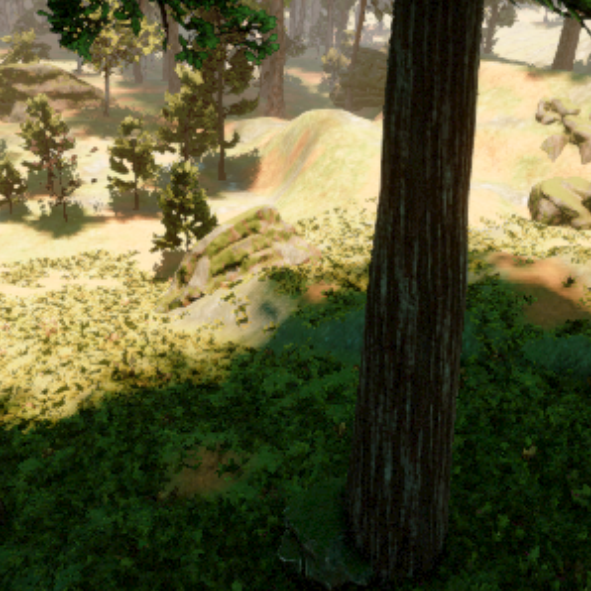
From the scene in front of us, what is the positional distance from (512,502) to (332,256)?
722 inches

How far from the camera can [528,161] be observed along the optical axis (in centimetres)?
4141

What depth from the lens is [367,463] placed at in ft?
37.3

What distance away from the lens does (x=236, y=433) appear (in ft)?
57.5

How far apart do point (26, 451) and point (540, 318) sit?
47.6ft

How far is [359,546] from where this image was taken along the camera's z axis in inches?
472

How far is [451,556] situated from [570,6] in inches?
393

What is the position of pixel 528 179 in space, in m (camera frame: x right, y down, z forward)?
(16.00, -7.98, 40.88)

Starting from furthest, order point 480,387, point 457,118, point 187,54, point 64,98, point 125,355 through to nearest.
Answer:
point 64,98 > point 125,355 > point 480,387 > point 187,54 > point 457,118

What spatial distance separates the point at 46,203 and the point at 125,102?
25.2 metres

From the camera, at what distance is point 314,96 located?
74.4 metres

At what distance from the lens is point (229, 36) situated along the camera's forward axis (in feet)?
146

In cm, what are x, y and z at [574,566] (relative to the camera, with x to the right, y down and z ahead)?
(515, 495, 1147)

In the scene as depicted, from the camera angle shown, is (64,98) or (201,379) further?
(64,98)

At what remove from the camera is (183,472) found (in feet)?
52.9

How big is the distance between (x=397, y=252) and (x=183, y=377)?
43.0ft

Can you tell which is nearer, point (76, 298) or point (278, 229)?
point (278, 229)

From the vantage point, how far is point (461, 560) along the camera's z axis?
1228 cm

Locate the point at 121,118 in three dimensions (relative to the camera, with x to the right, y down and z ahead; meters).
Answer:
(-14.30, -15.49, 57.19)

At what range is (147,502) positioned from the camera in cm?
1532

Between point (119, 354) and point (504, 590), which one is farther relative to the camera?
point (119, 354)

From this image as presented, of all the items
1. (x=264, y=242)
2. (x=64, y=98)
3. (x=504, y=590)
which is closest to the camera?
(x=504, y=590)

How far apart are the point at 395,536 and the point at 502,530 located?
8.19 feet
